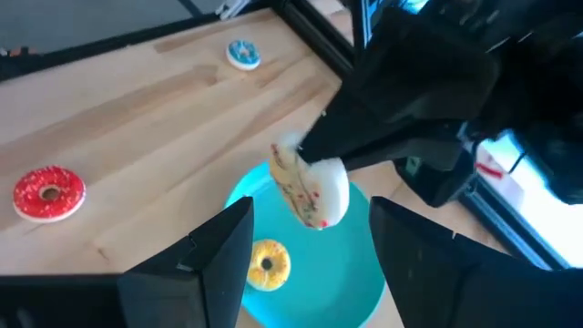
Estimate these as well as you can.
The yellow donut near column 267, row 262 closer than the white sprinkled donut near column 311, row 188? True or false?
False.
